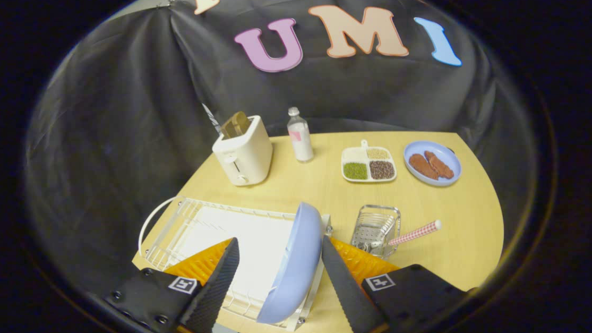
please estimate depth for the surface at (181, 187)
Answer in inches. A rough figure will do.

About 28 in

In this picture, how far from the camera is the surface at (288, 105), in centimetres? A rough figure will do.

About 81 cm

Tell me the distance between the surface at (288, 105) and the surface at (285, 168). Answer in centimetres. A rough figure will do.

About 42 cm

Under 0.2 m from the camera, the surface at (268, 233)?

No

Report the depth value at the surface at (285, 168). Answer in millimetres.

About 575 mm

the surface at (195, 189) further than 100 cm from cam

No

